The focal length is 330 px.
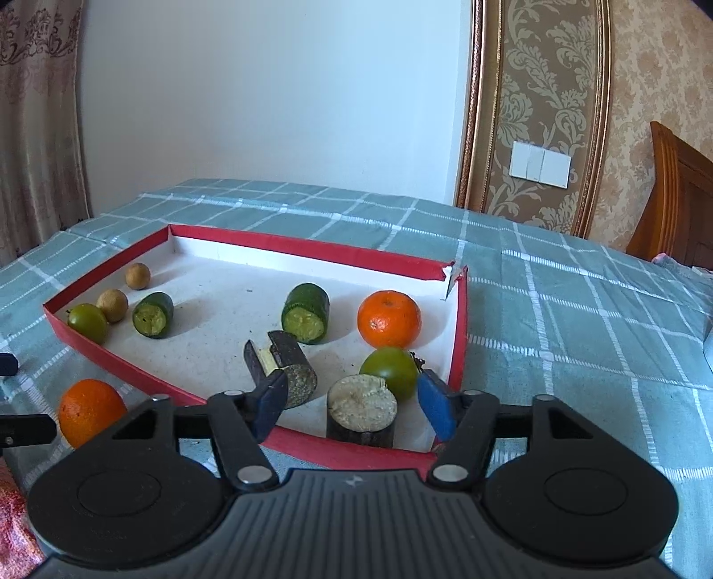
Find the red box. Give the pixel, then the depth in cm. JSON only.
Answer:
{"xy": [461, 339], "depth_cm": 19.7}

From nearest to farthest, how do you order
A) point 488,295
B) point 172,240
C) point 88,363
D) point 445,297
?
point 88,363
point 445,297
point 488,295
point 172,240

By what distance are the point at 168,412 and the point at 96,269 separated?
263 millimetres

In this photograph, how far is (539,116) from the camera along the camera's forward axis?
62.1cm

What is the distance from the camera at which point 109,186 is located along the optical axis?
0.867 metres

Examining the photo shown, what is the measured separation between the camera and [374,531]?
42 millimetres

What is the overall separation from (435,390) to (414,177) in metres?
0.794

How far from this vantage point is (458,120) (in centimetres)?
69.1

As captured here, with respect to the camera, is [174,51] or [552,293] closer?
[552,293]

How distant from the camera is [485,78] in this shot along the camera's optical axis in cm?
58.9

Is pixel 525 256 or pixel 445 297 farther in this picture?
pixel 525 256

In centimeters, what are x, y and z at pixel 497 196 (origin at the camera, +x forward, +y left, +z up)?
(73.6, -35.1, 24.5)

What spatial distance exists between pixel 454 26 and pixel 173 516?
943 millimetres

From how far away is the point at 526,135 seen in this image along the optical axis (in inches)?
25.64

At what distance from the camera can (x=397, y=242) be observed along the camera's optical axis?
1.329 ft

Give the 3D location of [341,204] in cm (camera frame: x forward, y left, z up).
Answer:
(53.2, 2.0, 15.2)

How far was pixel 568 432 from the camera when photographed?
2.71 inches

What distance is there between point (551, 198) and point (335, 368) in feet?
2.566

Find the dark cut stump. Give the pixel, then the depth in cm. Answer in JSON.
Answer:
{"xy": [362, 417], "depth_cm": 14.4}
